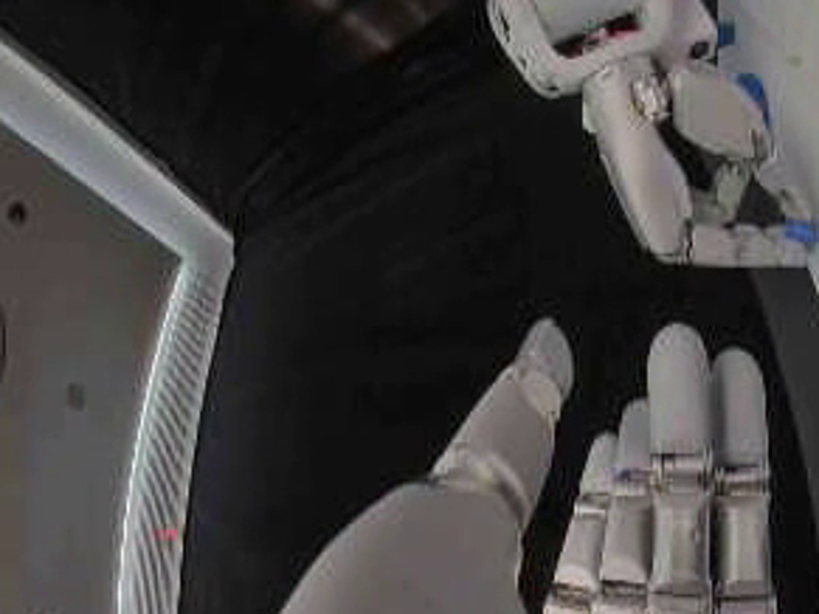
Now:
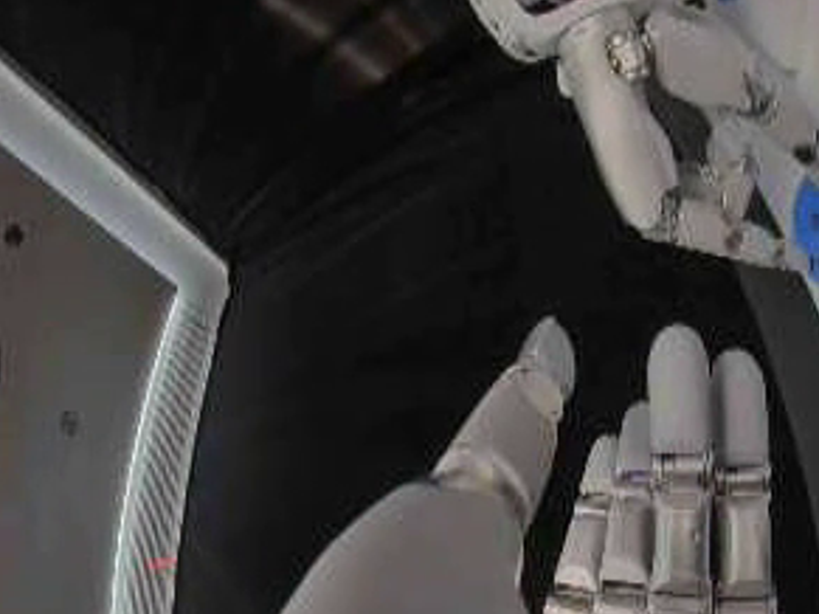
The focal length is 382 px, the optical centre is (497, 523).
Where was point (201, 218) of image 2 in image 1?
[204, 191]
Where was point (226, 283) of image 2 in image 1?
[231, 254]
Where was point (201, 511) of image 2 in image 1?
[207, 481]
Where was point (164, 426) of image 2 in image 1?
[170, 398]
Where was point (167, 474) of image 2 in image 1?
[173, 445]
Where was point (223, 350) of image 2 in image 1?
[228, 322]
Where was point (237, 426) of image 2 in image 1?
[243, 397]
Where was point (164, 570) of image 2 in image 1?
[172, 539]
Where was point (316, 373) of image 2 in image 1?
[322, 343]
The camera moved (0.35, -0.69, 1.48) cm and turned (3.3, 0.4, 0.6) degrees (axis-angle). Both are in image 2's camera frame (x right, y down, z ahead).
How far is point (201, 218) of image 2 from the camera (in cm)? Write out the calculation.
In image 1: (204, 191)
Lens distortion: too large to triangulate
Estimated depth ≈ 114.9 cm
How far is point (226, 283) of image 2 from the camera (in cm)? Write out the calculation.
In image 1: (231, 254)
Lens distortion: too large to triangulate
Estimated depth ≈ 129.3 cm
